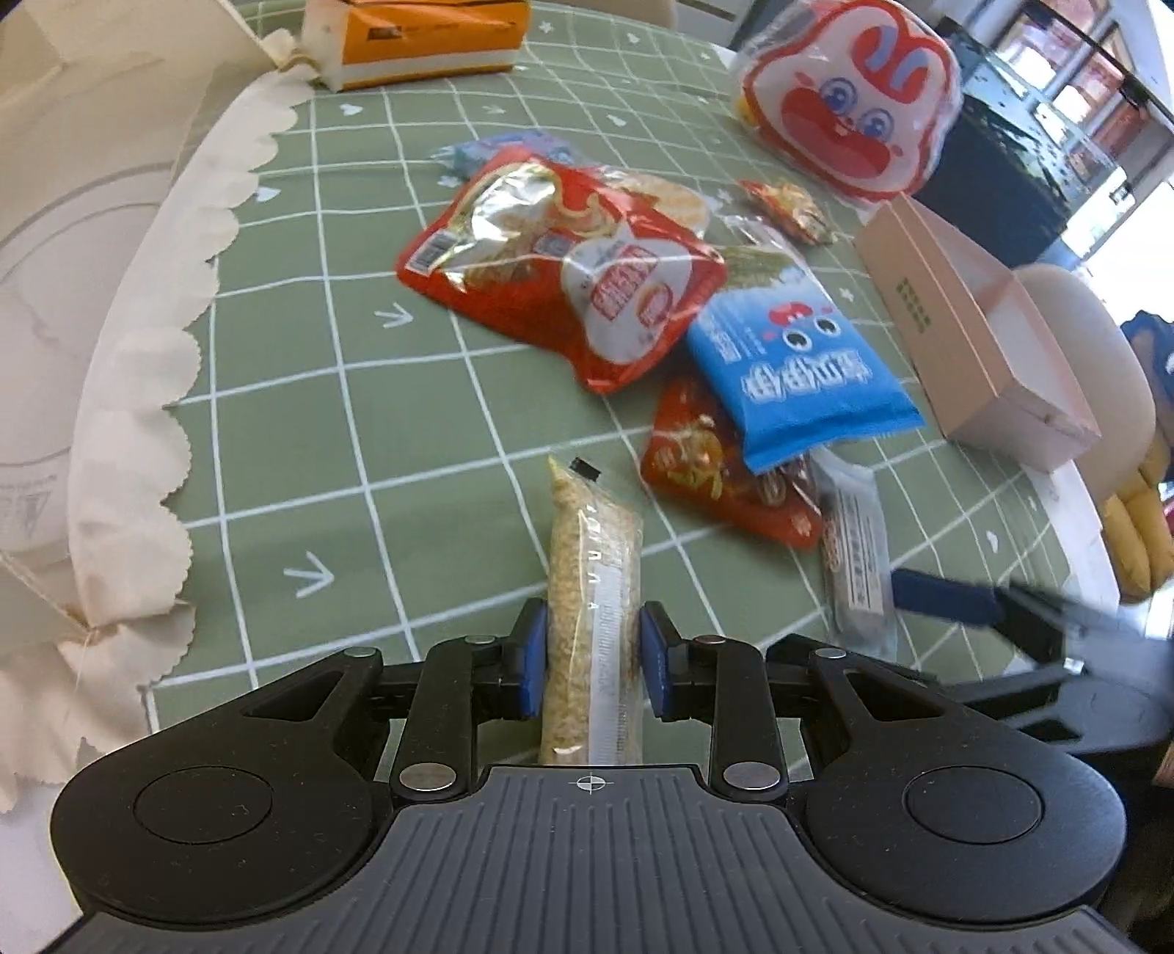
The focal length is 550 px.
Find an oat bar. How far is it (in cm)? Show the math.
Pixel: (591, 587)
Edge pixels: (548, 610), (638, 613)
Apparent span = √((638 - 548)² + (613 - 610)²) = 90 px
True span ≈ 2.4 cm
Depth = focal length · true span / apparent span = 550 · 2.4 / 90 = 14.7 cm
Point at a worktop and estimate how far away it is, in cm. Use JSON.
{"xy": [352, 410], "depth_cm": 18.0}
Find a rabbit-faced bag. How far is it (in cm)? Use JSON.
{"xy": [851, 96], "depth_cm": 36.0}
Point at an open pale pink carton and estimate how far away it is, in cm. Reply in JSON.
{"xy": [976, 330], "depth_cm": 28.3}
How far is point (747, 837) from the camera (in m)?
0.05
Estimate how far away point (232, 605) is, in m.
0.14
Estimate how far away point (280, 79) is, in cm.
25.2
